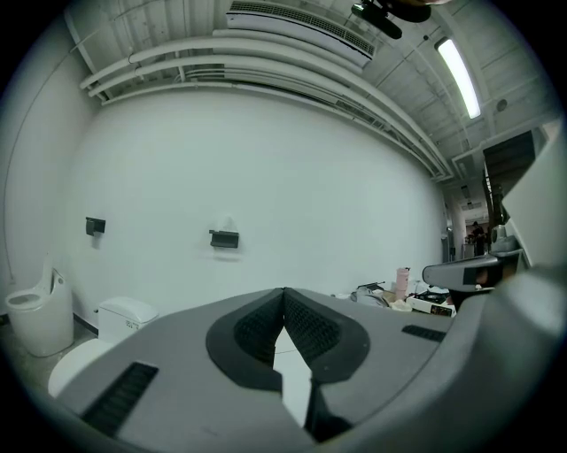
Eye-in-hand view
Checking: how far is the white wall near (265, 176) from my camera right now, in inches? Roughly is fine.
37
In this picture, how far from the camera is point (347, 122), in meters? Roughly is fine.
1.33
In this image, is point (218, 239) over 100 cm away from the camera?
Nope
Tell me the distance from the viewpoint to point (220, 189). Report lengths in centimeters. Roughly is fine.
85
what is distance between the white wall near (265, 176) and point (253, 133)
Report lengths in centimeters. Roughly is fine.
42
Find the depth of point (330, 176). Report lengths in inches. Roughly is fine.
43
